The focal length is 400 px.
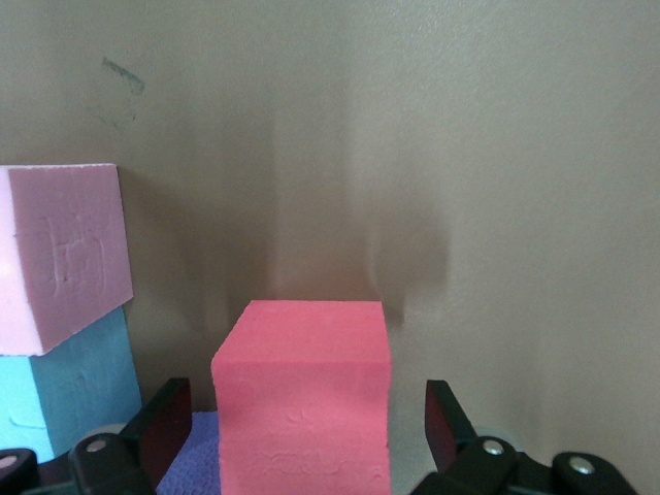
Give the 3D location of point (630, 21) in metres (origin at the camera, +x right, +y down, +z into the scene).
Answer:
(0.117, -0.091, 0.157)

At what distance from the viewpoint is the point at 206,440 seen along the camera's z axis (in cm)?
19.2

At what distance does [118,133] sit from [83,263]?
5.9cm

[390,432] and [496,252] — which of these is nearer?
[496,252]

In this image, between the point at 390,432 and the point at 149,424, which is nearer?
the point at 149,424

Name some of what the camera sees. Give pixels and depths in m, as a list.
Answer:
- red block (304, 396): 0.129 m
- pink block (57, 259): 0.142 m
- light blue block (72, 392): 0.155 m

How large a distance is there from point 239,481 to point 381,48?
172mm

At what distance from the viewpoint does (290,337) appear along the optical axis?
0.476ft

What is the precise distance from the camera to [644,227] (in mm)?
174

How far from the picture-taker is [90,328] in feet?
0.55

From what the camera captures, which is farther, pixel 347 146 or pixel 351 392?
pixel 347 146

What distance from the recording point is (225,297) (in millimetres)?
189

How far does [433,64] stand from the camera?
163 mm

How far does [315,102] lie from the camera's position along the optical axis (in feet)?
0.55

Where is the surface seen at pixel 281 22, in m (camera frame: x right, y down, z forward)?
(-0.021, -0.094, 0.162)

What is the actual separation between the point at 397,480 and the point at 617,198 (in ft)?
0.56

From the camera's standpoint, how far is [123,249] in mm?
182

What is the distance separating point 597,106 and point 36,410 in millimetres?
245
